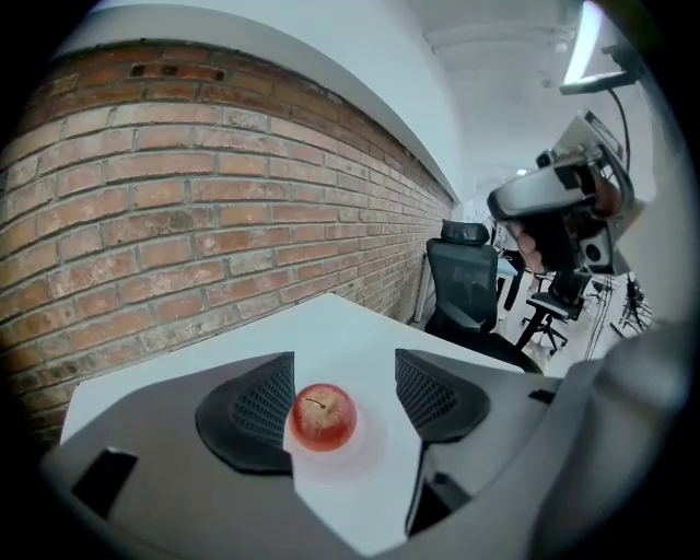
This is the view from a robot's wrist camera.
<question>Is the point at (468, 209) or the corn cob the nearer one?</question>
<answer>no corn cob in this image</answer>
<question>In this picture, how far from the camera is the point at (273, 240)?</question>
<answer>approx. 15.5 inches</answer>
